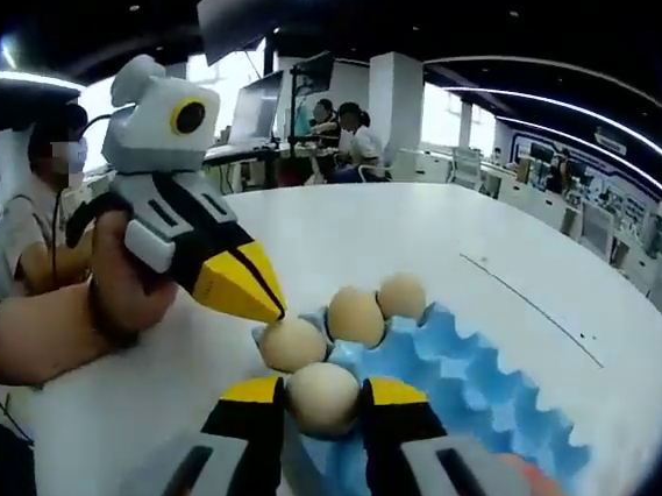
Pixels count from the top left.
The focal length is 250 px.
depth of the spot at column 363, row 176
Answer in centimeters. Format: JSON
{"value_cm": 206.6}
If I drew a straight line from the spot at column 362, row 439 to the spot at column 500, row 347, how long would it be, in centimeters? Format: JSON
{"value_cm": 17.0}
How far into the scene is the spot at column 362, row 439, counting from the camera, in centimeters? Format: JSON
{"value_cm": 9.3}
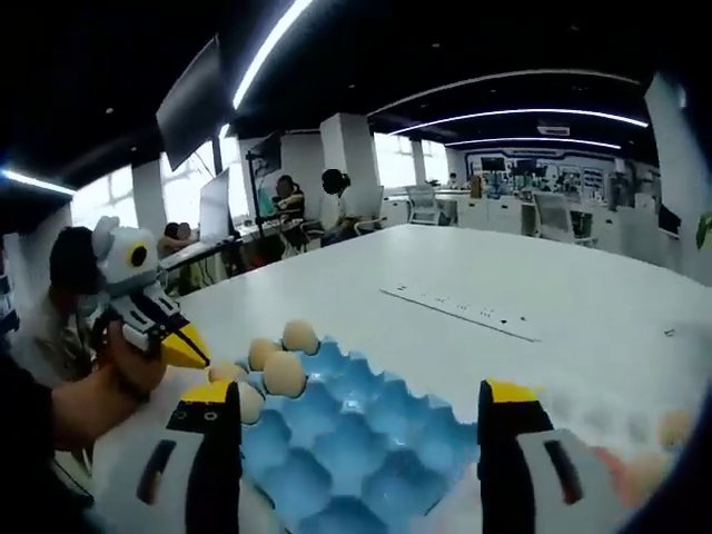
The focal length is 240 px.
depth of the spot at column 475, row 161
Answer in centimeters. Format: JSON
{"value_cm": 540.3}
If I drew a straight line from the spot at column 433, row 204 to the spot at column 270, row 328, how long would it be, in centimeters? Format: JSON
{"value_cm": 271.8}
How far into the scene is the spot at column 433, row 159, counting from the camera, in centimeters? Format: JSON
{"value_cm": 544.3}
